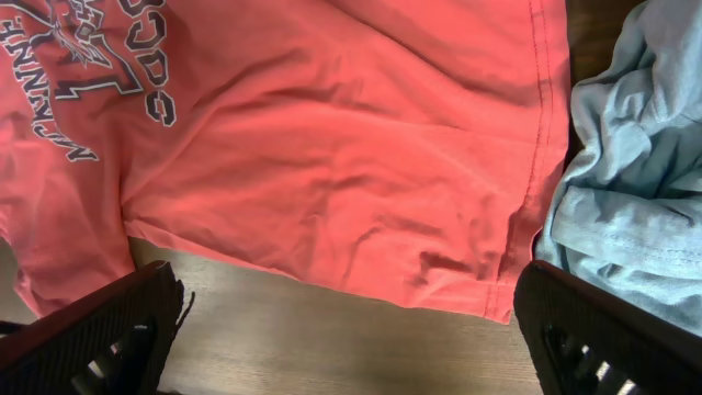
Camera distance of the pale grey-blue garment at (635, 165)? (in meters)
0.215 meters
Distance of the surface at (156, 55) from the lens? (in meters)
0.322 meters
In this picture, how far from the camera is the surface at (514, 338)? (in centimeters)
28.0 centimeters
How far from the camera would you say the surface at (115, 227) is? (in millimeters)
375 millimeters
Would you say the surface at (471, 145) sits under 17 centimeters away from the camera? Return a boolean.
false
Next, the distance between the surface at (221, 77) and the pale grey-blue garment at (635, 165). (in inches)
12.2 inches
